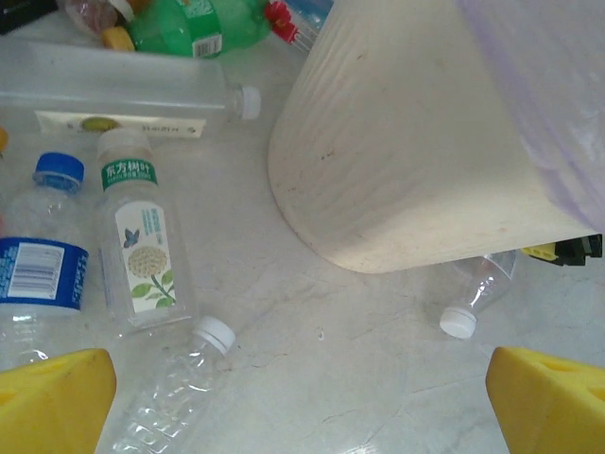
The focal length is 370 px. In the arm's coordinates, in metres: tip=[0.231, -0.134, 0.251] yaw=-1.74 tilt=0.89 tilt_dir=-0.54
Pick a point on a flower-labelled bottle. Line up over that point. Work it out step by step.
Flower-labelled bottle: at (144, 257)
Going straight down, the gripper lands at: (181, 367)
Error right in the image ≈ -0.038 m
Error up in the image ≈ 0.069 m
Image right, in the arm's axes = (cos(yaw), sin(yaw)) = (cos(-1.74), sin(-1.74)) = (-0.168, -0.986)
Image up, in the arm's axes = (-sin(yaw), cos(yaw)) = (0.986, -0.168)
Move = error right × image right + error up × image up = -0.038 × (-0.168, -0.986) + 0.069 × (0.986, -0.168) = (0.074, 0.026) m
Target = tip + move = (0.231, -0.134) + (0.074, 0.026) = (0.305, -0.108) m
Distance to move = √(0.074² + 0.026²) = 0.078 m
Lined up before the move (within 0.02 m)? 0.078 ≥ 0.02, so no
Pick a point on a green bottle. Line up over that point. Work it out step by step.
Green bottle: at (202, 28)
Going straight down, the gripper lands at: (181, 367)
Error right in the image ≈ -0.017 m, after correcting for the viewing angle (in raw pixels, the point is right of the landing spot)
Error up in the image ≈ 0.280 m
Image right, in the arm's axes = (cos(yaw), sin(yaw)) = (cos(-1.74), sin(-1.74)) = (-0.168, -0.986)
Image up, in the arm's axes = (-sin(yaw), cos(yaw)) = (0.986, -0.168)
Move = error right × image right + error up × image up = -0.017 × (-0.168, -0.986) + 0.280 × (0.986, -0.168) = (0.279, -0.030) m
Target = tip + move = (0.231, -0.134) + (0.279, -0.030) = (0.510, -0.164) m
Distance to move = √(0.279² + (-0.030)²) = 0.281 m
Lined up before the move (within 0.02 m)? 0.281 ≥ 0.02, so no
